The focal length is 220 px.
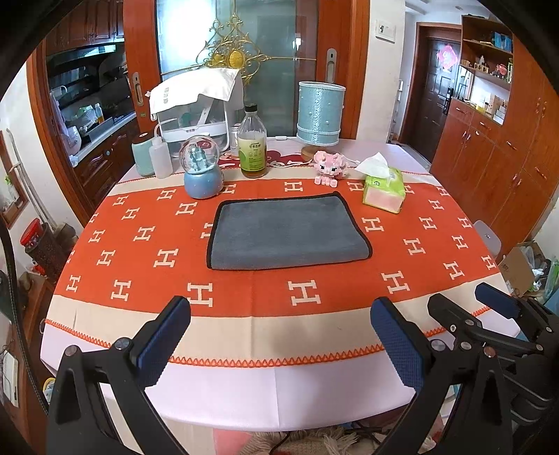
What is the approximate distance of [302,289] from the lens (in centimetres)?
34.5

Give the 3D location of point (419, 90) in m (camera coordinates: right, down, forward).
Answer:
(2.109, -2.181, 2.126)

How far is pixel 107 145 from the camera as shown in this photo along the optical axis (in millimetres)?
1186

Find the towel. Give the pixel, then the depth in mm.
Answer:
(287, 231), 422 mm

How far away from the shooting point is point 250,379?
0.806ft

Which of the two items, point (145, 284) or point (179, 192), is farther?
point (179, 192)

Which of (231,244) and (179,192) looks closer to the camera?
(231,244)

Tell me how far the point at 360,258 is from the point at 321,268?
76 millimetres

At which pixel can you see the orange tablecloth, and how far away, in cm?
(105,259), 37.3 cm

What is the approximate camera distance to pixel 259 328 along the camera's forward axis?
0.299 m

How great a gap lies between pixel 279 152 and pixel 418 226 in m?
0.489

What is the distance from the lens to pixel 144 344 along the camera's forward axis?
6.8cm

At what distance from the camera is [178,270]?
0.366 m

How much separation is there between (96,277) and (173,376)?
288 mm

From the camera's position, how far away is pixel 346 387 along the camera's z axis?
23.5 cm

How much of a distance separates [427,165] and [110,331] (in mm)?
3344

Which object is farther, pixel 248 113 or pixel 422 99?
pixel 422 99

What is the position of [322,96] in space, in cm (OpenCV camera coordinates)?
(11.9, -37.8, 48.0)

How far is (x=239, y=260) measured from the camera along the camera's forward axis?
1.175 ft
